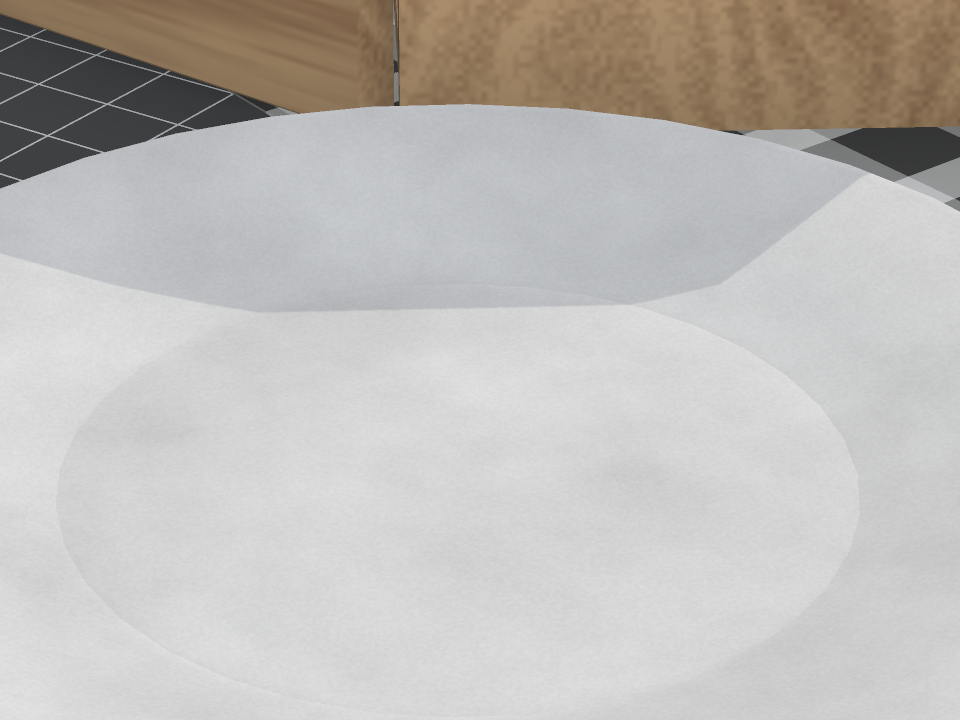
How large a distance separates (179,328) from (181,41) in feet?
0.453

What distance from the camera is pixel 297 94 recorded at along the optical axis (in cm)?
63.5

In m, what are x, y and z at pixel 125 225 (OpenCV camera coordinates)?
(-0.077, -0.029, 0.557)

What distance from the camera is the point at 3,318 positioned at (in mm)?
525

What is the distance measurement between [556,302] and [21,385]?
4.55 inches

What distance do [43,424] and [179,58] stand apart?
0.178 metres

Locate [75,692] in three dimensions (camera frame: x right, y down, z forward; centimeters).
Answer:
(-6.6, 5.4, 41.8)

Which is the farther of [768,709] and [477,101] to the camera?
[477,101]

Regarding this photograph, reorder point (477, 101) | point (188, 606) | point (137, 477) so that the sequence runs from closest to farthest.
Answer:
1. point (188, 606)
2. point (137, 477)
3. point (477, 101)

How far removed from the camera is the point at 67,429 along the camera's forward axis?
1.650 ft

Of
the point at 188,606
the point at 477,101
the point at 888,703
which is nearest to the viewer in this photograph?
the point at 888,703

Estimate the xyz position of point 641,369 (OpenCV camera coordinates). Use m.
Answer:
(0.033, 0.002, 0.525)

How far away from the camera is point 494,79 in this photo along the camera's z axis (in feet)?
2.055

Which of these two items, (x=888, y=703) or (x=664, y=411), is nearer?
(x=888, y=703)

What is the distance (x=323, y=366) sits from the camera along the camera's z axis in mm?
526

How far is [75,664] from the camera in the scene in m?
0.428

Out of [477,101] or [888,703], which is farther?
[477,101]

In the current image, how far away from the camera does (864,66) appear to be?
630mm

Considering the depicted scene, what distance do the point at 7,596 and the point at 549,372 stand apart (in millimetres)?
130

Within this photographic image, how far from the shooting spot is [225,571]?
1.515 feet

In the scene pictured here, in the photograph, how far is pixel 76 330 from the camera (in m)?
0.529

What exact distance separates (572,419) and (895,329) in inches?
2.80

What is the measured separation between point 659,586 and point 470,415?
6.8cm
